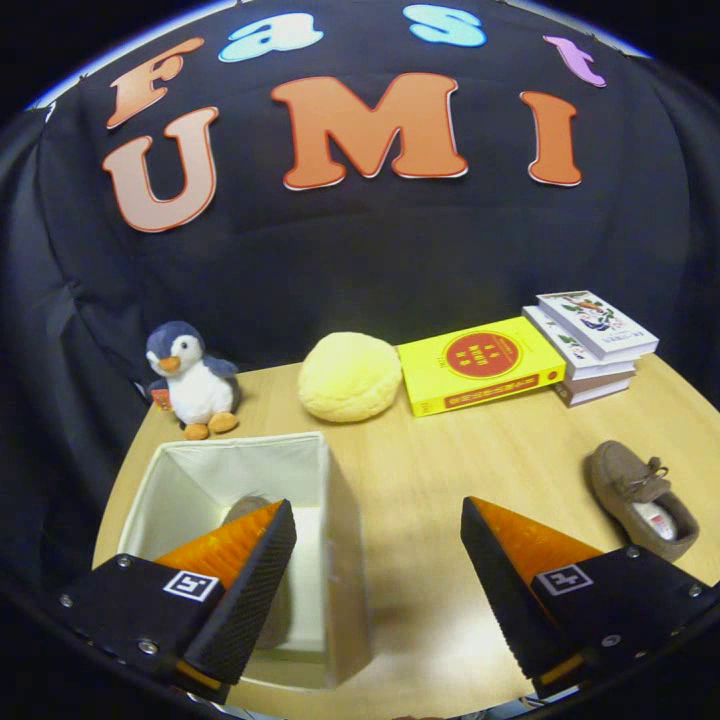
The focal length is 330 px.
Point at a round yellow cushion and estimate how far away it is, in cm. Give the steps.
Location: (349, 377)
Edge pixels: (297, 378), (403, 378)
Span in pixels = 403 - 297 = 106 px
True span ~ 16.1 cm
Depth = focal length * true span / span in pixels = 330 * 16.1 / 106 = 50.1 cm
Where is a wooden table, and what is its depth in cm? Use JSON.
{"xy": [467, 451], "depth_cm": 44.5}
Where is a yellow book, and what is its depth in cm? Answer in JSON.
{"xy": [479, 367], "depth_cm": 52.2}
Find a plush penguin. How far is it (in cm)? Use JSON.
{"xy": [191, 379], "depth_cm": 47.9}
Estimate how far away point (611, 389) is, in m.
0.488
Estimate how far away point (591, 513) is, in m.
0.316
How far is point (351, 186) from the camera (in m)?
0.532
